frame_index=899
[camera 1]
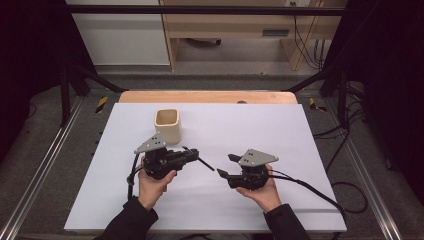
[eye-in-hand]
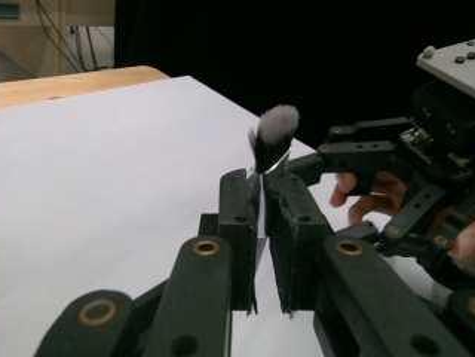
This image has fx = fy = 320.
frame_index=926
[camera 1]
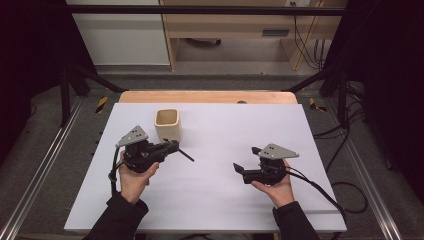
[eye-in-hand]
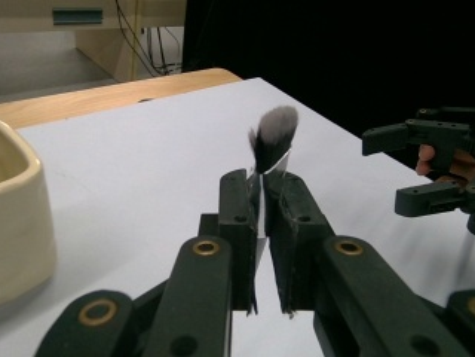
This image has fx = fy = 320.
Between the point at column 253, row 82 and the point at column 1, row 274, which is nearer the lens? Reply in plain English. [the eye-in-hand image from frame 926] Looking at the point at column 1, row 274 and the point at column 253, row 82, what sits nearer the lens is the point at column 1, row 274.
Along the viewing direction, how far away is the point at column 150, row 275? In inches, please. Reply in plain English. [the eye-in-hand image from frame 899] By my estimate, the point at column 150, row 275 is 10.1 inches from the camera.
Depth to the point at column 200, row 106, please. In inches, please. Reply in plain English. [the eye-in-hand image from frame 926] The point at column 200, row 106 appears at a camera distance of 20.2 inches.
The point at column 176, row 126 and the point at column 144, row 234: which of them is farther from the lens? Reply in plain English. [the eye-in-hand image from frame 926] Given the point at column 176, row 126 and the point at column 144, row 234, the farther one from the lens is the point at column 176, row 126.
